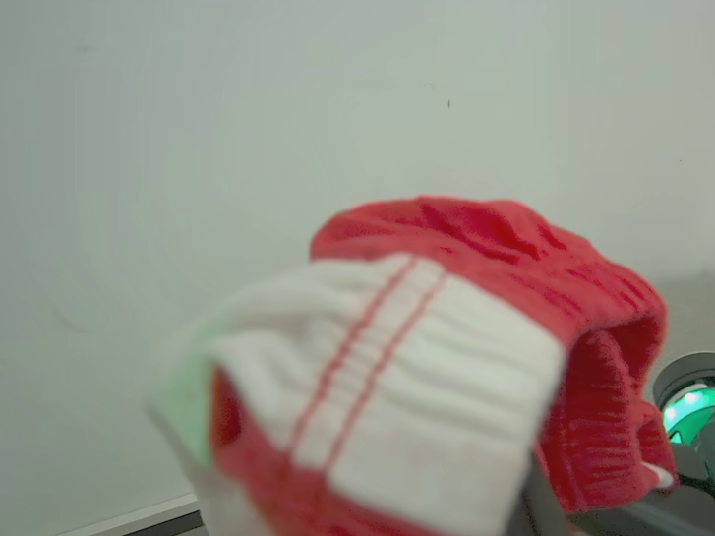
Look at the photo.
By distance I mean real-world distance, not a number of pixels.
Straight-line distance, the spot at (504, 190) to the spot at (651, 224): 41.6 cm.
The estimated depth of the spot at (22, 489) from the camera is 54.9 cm.
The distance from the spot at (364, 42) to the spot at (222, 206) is 21.9 cm.
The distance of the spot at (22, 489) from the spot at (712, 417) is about 66.3 cm.
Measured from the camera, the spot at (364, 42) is 50.9 cm away.
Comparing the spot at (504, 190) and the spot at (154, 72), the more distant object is the spot at (504, 190).
